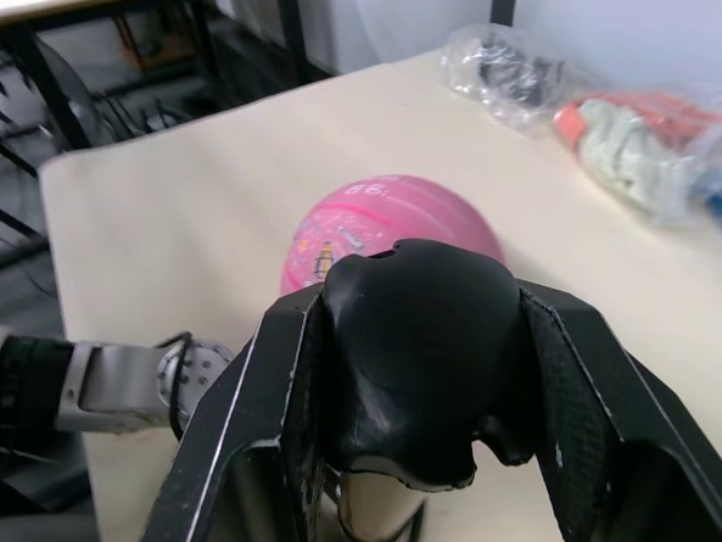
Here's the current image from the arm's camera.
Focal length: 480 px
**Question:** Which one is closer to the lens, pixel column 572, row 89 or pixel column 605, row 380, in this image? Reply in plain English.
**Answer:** When pixel column 572, row 89 and pixel column 605, row 380 are compared by distance to the camera, the closer is pixel column 605, row 380.

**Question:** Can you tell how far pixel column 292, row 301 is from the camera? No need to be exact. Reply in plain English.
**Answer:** Looking through the camera, pixel column 292, row 301 is about 82 mm away.

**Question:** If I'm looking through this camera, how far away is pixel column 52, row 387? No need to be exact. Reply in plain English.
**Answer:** The scene depth at pixel column 52, row 387 is 316 mm.

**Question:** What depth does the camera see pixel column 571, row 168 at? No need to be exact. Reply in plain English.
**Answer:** The distance between the lens and pixel column 571, row 168 is 617 mm.

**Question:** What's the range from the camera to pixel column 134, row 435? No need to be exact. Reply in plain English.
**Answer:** Looking through the camera, pixel column 134, row 435 is about 401 mm away.

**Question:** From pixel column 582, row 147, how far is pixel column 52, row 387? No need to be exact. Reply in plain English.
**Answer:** A straight line from pixel column 582, row 147 to pixel column 52, row 387 would be 612 mm long.

